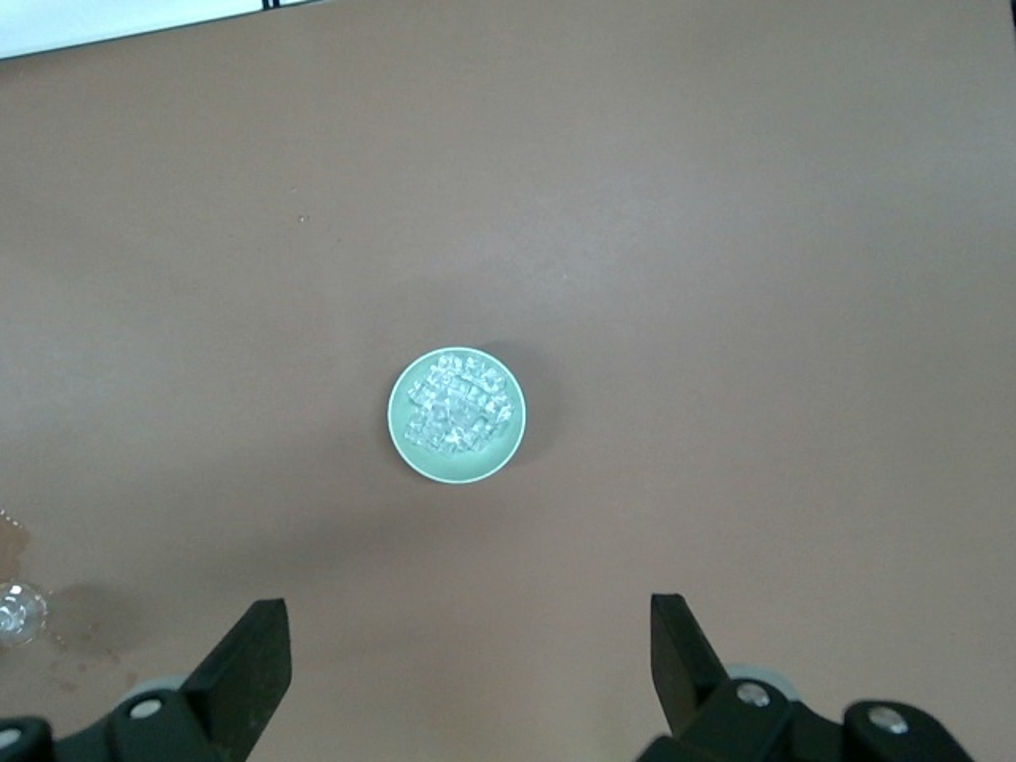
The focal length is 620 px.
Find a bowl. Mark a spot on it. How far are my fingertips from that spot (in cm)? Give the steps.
Where the fingertips would meet: pixel (471, 607), depth ≈ 16.4 cm
Bowl: pixel (457, 418), depth ≈ 62.5 cm
Forward = object depth - fingertip depth = 62.5 - 16.4 = 46.1 cm
Right of the fingertips ≈ -4.4 cm
Down from the fingertips ≈ -2.4 cm
Total distance = √(forward² + right² + down²) = √(46.1² + (-4.4)² + (-2.4)²) = 46.4 cm
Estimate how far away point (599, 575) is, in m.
0.675
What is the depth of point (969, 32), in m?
0.634
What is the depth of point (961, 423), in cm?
67.4
